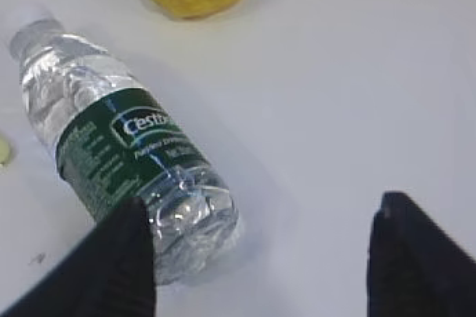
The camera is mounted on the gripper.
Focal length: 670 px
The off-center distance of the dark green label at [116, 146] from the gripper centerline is 6.4 cm left.
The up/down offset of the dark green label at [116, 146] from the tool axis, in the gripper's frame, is 9.1 cm down.
